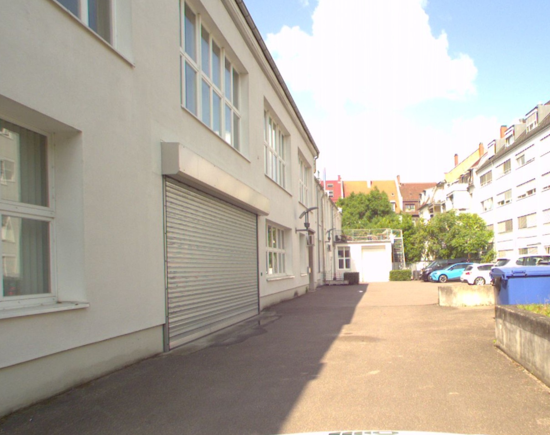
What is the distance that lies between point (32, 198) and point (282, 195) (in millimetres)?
12919

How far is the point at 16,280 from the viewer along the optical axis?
5362 mm

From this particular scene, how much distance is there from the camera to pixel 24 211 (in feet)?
20.0

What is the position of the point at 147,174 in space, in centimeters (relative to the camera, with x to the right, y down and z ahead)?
(-210, -69, 821)

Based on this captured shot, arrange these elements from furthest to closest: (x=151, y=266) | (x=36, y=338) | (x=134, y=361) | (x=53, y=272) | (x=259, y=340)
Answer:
(x=259, y=340), (x=151, y=266), (x=134, y=361), (x=53, y=272), (x=36, y=338)

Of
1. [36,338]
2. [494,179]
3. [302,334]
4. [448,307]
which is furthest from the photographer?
[494,179]

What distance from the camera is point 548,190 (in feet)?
112

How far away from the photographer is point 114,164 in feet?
24.1

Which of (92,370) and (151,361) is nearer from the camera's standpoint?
(92,370)

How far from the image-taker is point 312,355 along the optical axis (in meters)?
7.29

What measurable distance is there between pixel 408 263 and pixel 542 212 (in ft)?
62.6

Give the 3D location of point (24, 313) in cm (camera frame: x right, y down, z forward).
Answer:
(-269, 108, 537)

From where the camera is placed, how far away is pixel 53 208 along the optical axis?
7121mm

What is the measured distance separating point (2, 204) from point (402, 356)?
548 cm

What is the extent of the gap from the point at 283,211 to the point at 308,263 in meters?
6.56

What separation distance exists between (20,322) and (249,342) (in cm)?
443

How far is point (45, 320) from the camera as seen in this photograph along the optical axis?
224 inches

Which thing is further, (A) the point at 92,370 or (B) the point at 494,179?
(B) the point at 494,179

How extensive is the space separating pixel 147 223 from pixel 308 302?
10.4 m

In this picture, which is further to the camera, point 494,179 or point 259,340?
point 494,179

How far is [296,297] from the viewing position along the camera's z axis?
20.5m

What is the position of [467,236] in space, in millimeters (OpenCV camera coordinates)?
(20820, 1864, 44574)

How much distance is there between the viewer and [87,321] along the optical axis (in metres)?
6.41
